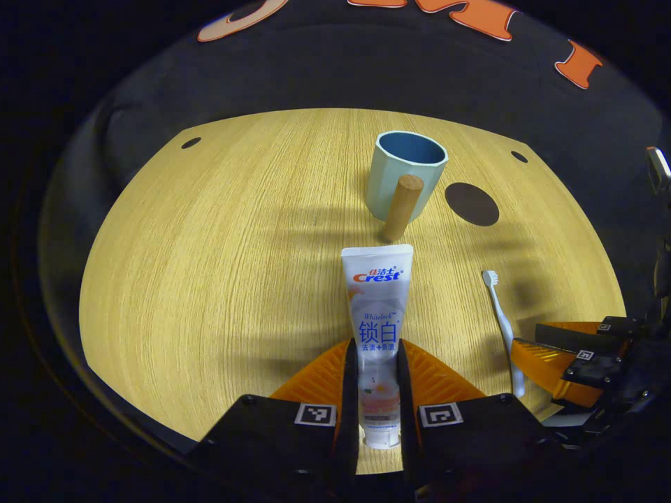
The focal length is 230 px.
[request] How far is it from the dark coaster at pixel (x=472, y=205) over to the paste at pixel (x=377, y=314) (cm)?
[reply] 23.8 centimeters
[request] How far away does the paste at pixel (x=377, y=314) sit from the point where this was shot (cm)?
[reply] 11.8 centimeters
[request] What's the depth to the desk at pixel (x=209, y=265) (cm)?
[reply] 21.5 centimeters
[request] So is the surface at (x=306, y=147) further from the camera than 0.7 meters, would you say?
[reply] Nope
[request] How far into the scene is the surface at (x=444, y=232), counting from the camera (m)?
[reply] 0.231 meters
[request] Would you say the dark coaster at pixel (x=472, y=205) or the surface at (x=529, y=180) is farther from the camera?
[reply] The surface at (x=529, y=180)
